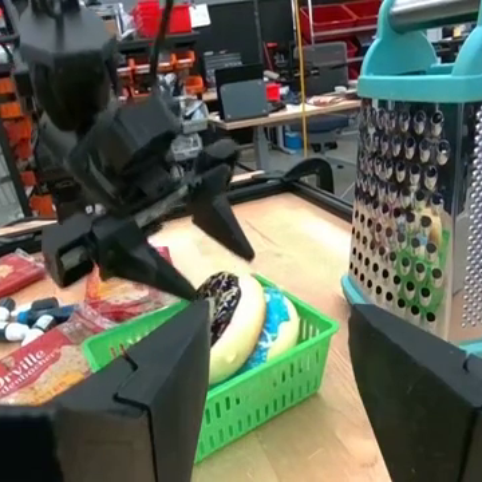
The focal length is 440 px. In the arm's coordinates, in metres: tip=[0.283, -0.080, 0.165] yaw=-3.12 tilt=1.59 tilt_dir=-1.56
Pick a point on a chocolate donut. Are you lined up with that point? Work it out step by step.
Chocolate donut: at (224, 315)
Spot straight below the gripper: below the picture
Gap right in the picture ≈ -0.030 m
Gap up in the picture ≈ 0.152 m
Picture right, in the arm's axes = (cos(yaw), sin(yaw)) = (cos(-3.12), sin(-3.12)) = (-1.000, -0.022)
Picture up, in the arm's axes = (-sin(yaw), cos(yaw)) = (0.022, -1.000)
Move = gap right · picture right + gap up · picture up = -0.030 · (-1.000, -0.022) + 0.152 · (0.022, -1.000) = (0.033, -0.151) m
Target = tip + move = (0.283, -0.080) + (0.033, -0.151) = (0.316, -0.231) m
Distance to move = √(0.033² + (-0.151)²) = 0.155 m
Lined up (within 0.02 m)? 0.155 ≥ 0.02, so no
